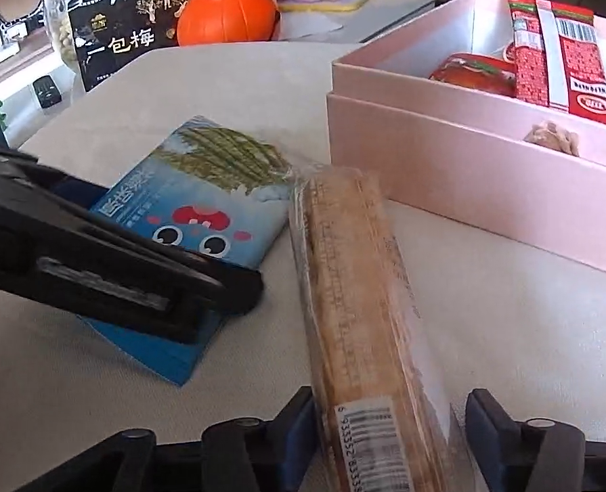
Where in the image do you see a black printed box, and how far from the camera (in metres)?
(135,21), 0.728 metres

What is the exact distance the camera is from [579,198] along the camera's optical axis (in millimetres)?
183

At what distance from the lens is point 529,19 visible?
28.6 centimetres

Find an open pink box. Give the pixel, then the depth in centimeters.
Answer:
(520, 190), 19.9 centimeters

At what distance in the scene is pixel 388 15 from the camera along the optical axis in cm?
91.9

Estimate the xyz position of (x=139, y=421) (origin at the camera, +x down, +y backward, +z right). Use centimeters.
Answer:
(6.1, -16.9, -6.1)

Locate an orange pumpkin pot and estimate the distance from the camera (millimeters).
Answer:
[225, 14], 639 millimeters

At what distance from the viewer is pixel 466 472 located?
12.2 cm

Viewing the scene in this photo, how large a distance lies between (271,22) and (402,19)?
35.9 centimetres

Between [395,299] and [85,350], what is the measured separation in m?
0.134

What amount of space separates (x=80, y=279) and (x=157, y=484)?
7.5cm

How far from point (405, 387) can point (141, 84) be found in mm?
394

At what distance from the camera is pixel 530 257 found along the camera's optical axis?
8.13 inches

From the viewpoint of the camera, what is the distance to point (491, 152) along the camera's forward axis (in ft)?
0.649

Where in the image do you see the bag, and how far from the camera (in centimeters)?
(196, 203), 22.9 centimeters

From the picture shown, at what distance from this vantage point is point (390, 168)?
23.6 centimetres

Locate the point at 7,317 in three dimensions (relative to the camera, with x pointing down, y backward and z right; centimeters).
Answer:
(3.2, -21.9, -14.9)

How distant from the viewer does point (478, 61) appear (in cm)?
29.4

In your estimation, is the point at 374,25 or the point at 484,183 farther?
the point at 374,25

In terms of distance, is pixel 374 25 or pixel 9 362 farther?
pixel 374 25

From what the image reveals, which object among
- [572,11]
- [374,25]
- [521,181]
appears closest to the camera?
[521,181]
